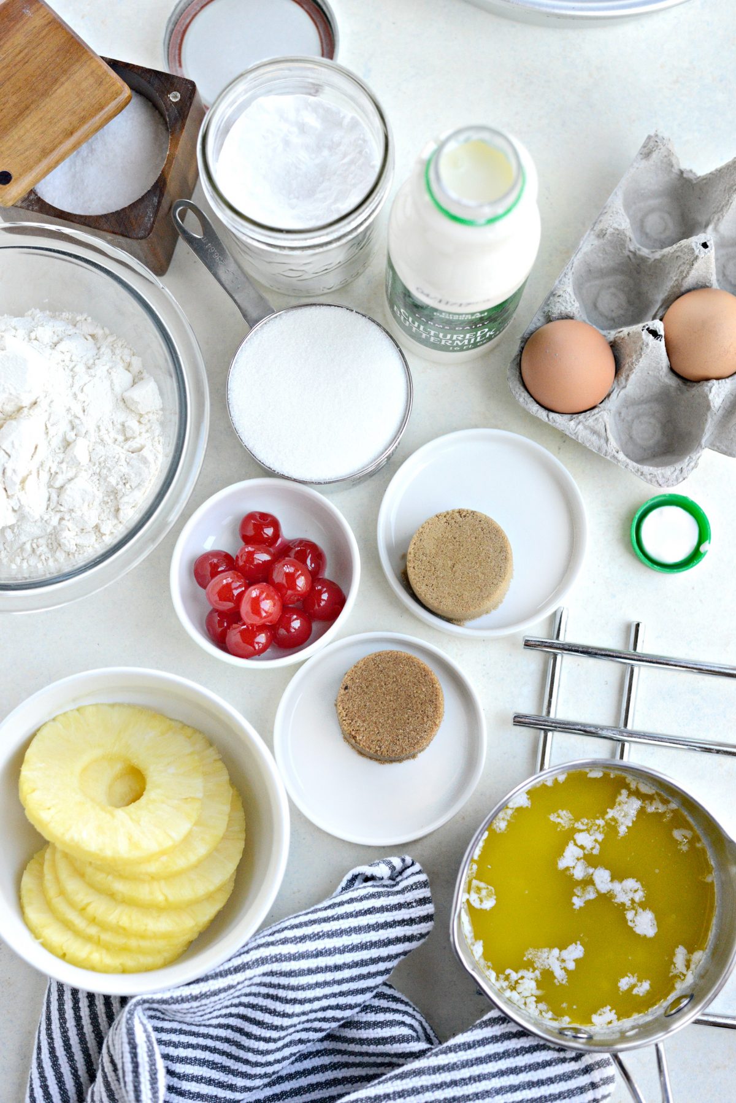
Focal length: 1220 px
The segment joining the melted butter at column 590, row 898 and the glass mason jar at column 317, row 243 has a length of 33.4 cm.
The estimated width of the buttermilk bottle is 6.1 cm.
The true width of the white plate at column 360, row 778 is 10.6 cm.
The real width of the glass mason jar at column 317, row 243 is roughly 8.5 cm.
